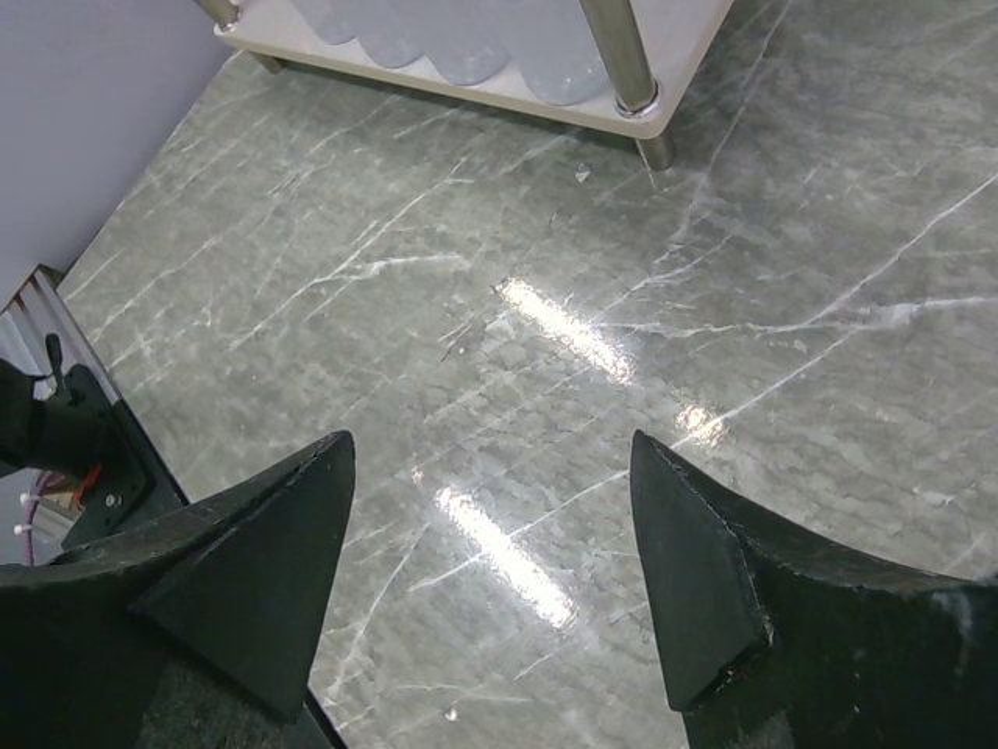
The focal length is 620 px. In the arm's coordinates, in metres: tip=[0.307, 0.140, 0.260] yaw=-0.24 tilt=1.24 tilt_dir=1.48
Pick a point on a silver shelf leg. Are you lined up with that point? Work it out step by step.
Silver shelf leg: pixel (618, 30)
Spot straight below the gripper: (674, 530)
Error right in the picture ≈ 0.014 m (measured parallel to the ground, though from here the point appears left of the landing spot)
Error up in the picture ≈ 0.250 m
Picture right, in the arm's axes = (cos(yaw), sin(yaw)) = (cos(-0.24), sin(-0.24)) = (0.971, -0.238)
Picture up, in the arm's axes = (-sin(yaw), cos(yaw)) = (0.238, 0.971)
Move = error right × picture right + error up × picture up = 0.014 × (0.971, -0.238) + 0.250 × (0.238, 0.971) = (0.073, 0.239) m
Goal = tip + move = (0.307, 0.140) + (0.073, 0.239) = (0.380, 0.379) m
Length of the move = √(0.073² + 0.239²) = 0.250 m
Lined up (within 0.02 m)? 0.250 ≥ 0.02, so no
